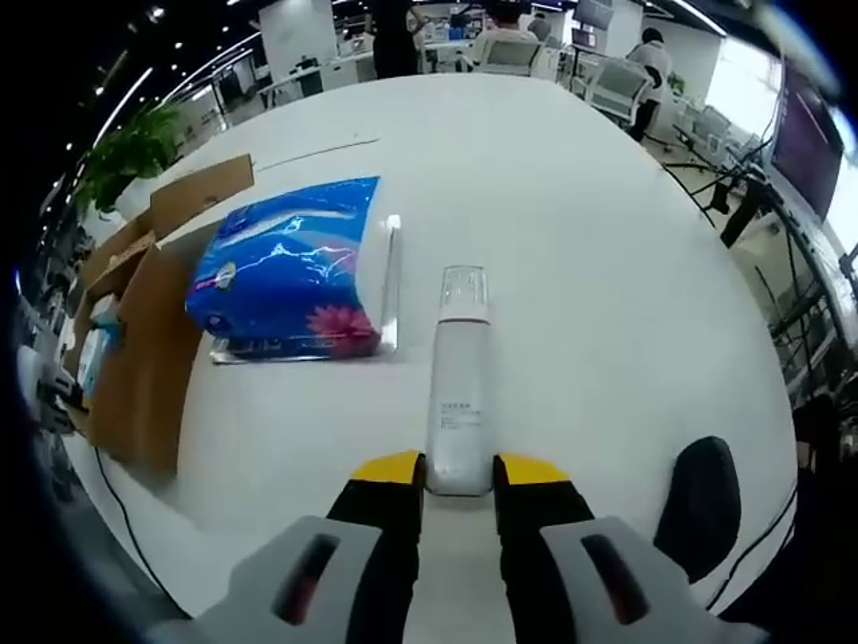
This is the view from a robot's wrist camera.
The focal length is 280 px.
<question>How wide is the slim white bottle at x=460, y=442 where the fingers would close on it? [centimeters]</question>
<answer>Just about 2.5 centimeters.</answer>
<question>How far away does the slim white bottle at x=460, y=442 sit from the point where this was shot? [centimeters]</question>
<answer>Roughly 11.0 centimeters from the viewpoint.</answer>
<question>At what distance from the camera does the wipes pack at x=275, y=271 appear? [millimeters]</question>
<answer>About 122 millimeters from the camera.</answer>
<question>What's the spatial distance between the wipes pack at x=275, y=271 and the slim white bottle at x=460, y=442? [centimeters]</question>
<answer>12.1 centimeters or so.</answer>
